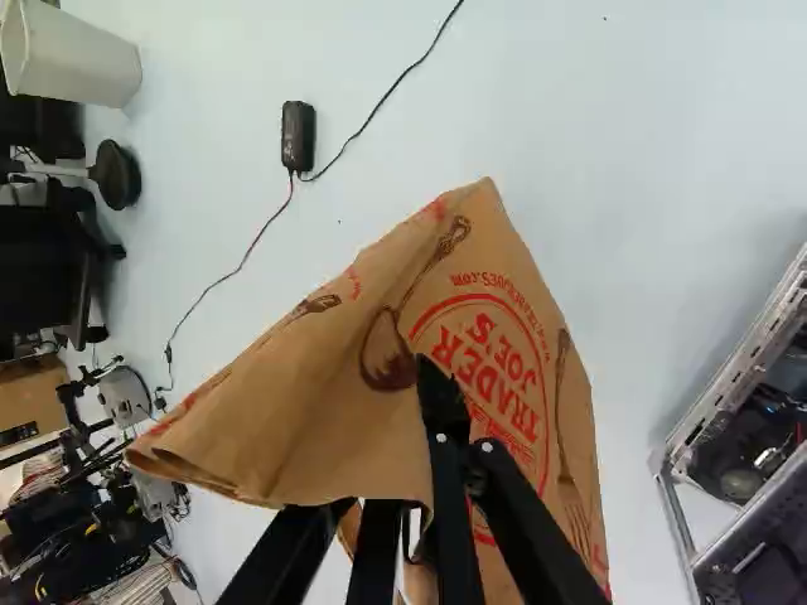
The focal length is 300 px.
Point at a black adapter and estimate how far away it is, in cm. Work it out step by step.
Position in the image: (298, 135)
Edges: (281, 137), (314, 137)
Size in pixels = 314 - 281 = 33 px
Physical size ~ 9.4 cm
Depth = focal length * physical size / size in pixels = 300 * 9.4 / 33 = 85.5 cm
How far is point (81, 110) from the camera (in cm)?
157.7
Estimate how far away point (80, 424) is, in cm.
160.4
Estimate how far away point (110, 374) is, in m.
1.800
